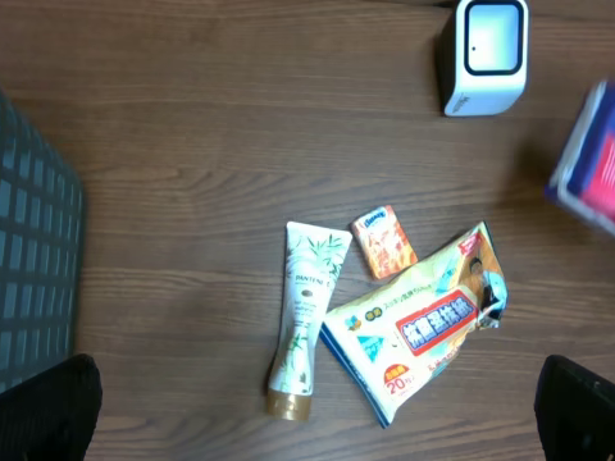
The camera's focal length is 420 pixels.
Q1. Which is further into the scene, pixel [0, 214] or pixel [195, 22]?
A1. pixel [195, 22]

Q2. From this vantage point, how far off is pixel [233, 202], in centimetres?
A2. 50.4

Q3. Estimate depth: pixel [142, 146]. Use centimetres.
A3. 50.7

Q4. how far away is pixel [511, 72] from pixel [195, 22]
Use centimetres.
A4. 40.2

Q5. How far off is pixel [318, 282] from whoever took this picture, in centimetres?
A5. 45.9

